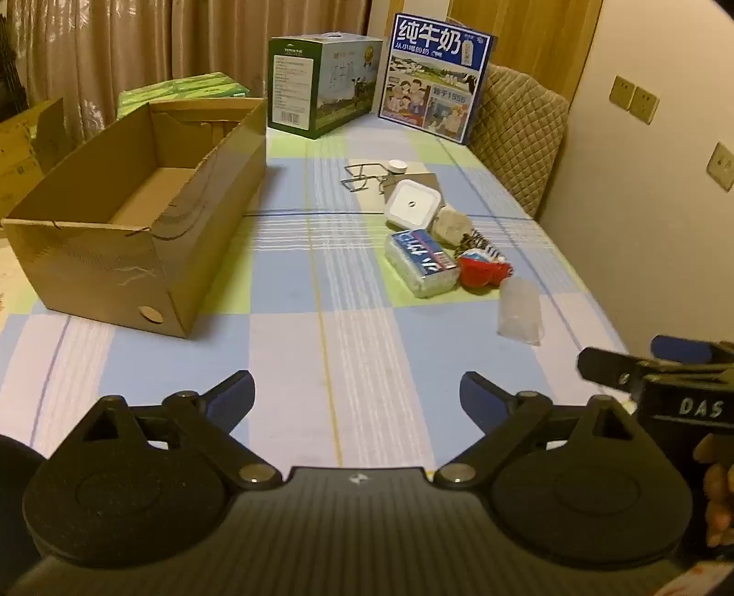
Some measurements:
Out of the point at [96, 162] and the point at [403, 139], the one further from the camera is the point at [403, 139].
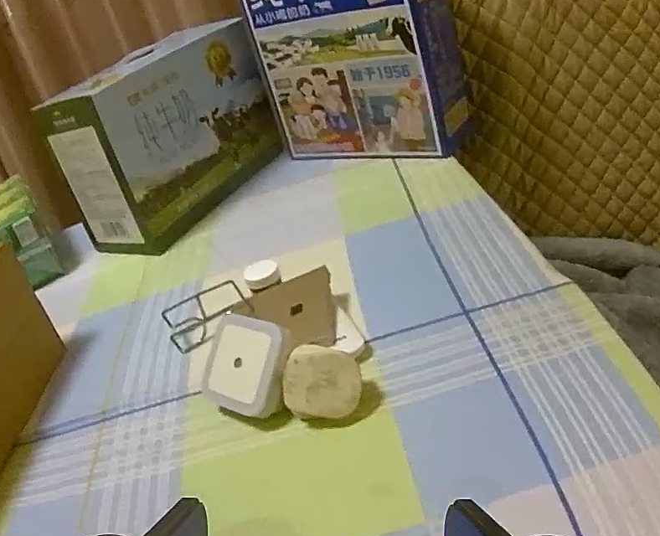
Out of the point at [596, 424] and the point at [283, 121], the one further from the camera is the point at [283, 121].
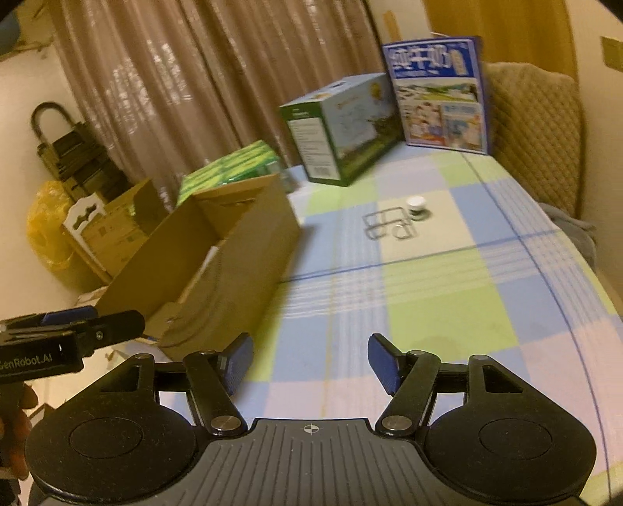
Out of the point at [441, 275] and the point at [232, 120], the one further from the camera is the point at [232, 120].
